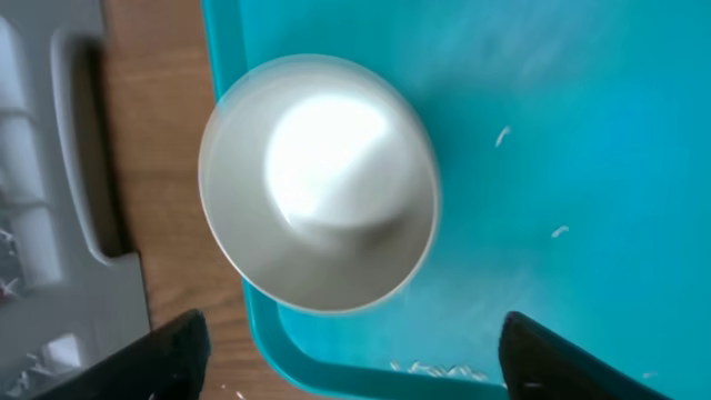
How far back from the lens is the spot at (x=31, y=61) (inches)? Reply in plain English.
In this image, the depth of the spot at (x=31, y=61) is roughly 8.1 in.

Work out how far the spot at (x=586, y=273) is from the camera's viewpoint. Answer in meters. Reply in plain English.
Looking through the camera, the spot at (x=586, y=273) is about 0.187 m away.

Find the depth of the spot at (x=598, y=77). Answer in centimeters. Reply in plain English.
The camera is separated from the spot at (x=598, y=77) by 16.7 cm.

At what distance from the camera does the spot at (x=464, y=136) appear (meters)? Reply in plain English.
The distance between the lens and the spot at (x=464, y=136) is 0.189 m.

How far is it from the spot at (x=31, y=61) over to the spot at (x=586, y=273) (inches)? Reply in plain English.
distance from the spot at (x=31, y=61) to the spot at (x=586, y=273) is roughly 13.0 in

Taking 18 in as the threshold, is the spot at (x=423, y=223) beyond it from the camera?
no

